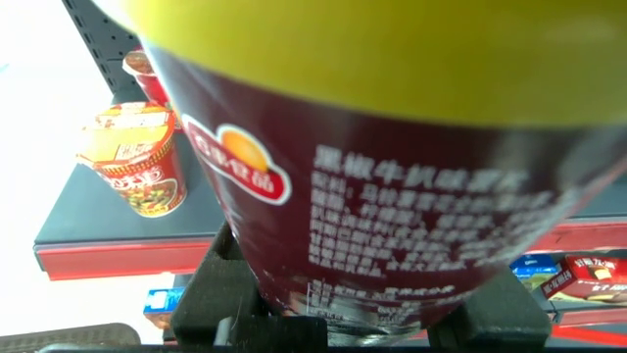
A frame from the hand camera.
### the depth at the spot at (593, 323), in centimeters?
70.4 centimeters.

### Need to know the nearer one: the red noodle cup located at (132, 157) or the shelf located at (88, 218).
The red noodle cup.

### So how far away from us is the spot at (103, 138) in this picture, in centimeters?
29.6 centimeters.

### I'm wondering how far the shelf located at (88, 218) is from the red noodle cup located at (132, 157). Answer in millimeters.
126 millimeters.

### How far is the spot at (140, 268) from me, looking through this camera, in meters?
0.354 meters.

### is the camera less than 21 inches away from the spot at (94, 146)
Yes.

